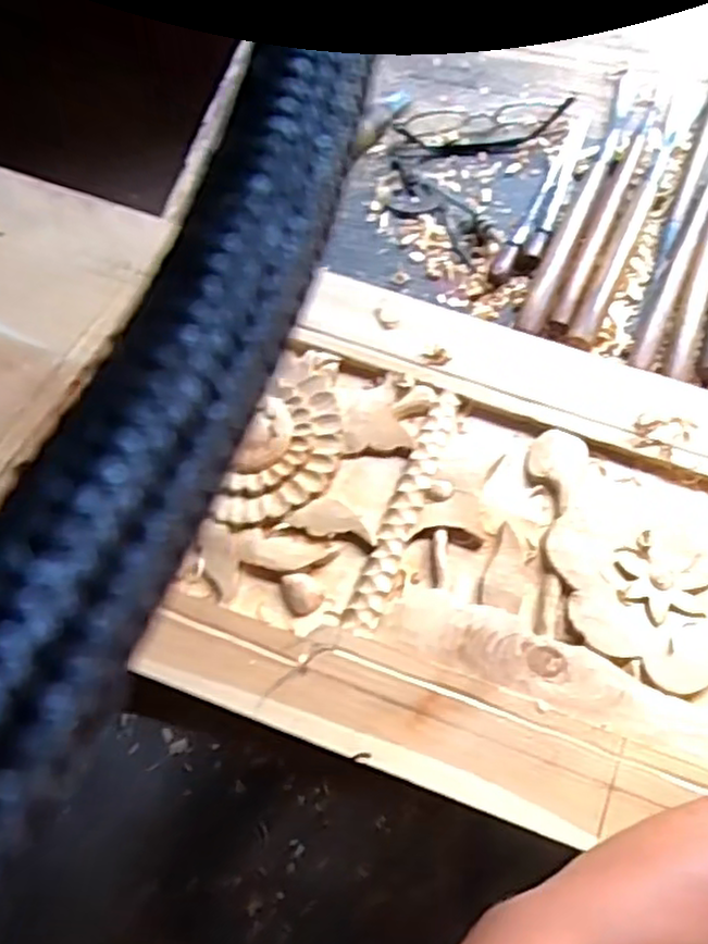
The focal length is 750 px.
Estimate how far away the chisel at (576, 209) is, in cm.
52.9
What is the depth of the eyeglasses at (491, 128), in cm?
54.5
